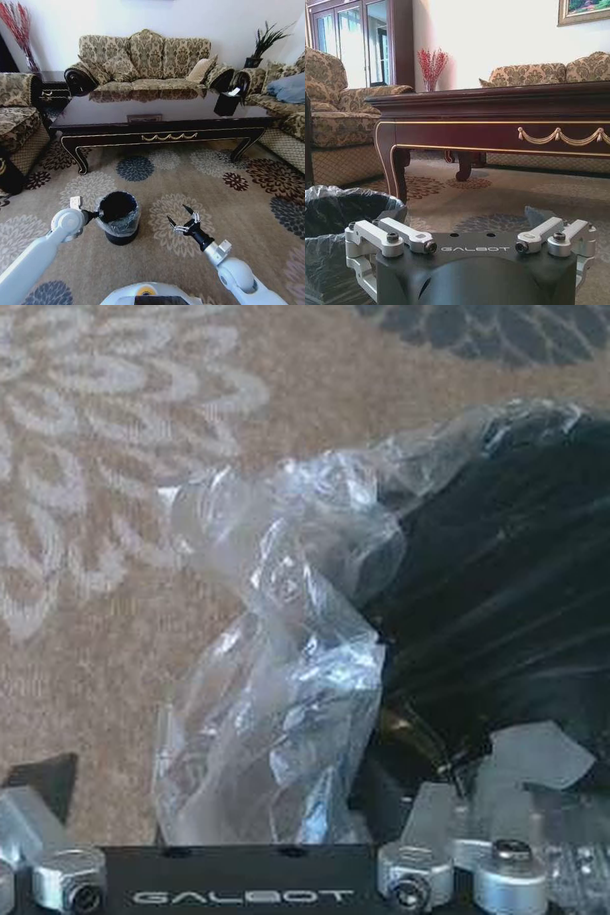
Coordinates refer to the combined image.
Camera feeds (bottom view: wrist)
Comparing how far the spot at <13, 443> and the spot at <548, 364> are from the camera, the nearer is the spot at <13, 443>.
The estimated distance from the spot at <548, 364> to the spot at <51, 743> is 48.7 centimeters.
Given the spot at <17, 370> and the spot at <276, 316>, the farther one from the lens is the spot at <276, 316>.
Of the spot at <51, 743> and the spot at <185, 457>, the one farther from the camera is the spot at <185, 457>.
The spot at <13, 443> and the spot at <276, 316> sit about 23.3 centimeters from each other.
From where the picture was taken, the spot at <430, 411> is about 61.0 centimeters away.
